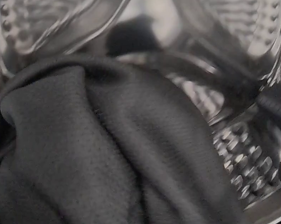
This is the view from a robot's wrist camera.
Input: Pick the nearer of pixel (269, 61) and pixel (190, 32).
(A) pixel (269, 61) (B) pixel (190, 32)
Output: (B) pixel (190, 32)
Input: Please compare pixel (269, 133) and pixel (103, 5) and say which is nearer to the camera.
(A) pixel (269, 133) (B) pixel (103, 5)
Output: (B) pixel (103, 5)
Input: Determine whether pixel (230, 3) is located at a distance greater than 0.094m from the camera.
(A) Yes (B) No
Output: (A) Yes
